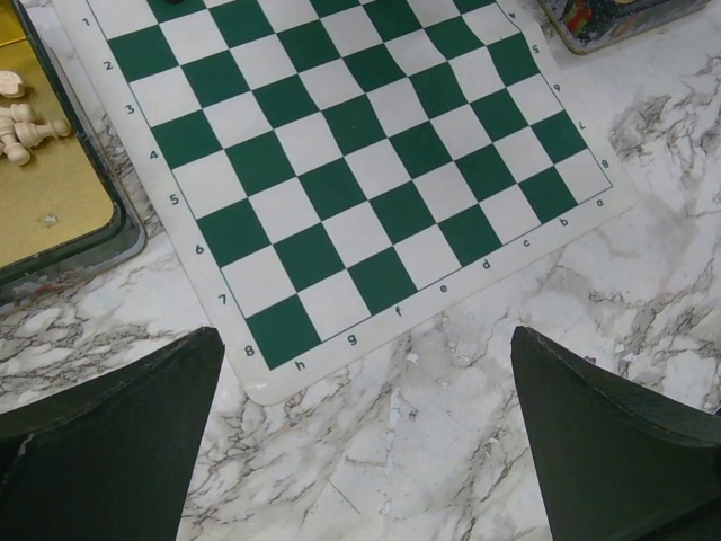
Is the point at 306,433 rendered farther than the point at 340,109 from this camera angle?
No

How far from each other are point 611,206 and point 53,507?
396 millimetres

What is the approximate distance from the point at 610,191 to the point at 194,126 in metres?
0.318

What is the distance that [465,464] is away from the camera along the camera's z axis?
1.031 feet

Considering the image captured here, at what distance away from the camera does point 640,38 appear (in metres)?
0.421

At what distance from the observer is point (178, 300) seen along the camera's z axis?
1.039 feet

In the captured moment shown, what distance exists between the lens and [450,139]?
36.9 cm

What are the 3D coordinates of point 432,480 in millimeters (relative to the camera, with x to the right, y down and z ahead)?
(46, 135, 309)

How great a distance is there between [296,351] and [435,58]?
0.251 metres

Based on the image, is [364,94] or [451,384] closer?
[451,384]

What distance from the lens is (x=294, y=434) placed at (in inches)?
12.04

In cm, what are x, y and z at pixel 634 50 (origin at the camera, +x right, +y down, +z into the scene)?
(24.4, -19.5, 41.8)

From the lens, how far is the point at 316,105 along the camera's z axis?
36.2cm

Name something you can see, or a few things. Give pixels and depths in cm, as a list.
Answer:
- gold tray [9,224]: 31.2 cm

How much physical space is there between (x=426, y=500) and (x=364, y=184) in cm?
21.7

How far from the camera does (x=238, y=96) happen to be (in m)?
0.355

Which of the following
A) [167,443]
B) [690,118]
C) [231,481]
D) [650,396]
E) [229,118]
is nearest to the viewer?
[650,396]

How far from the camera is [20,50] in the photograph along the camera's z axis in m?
0.341
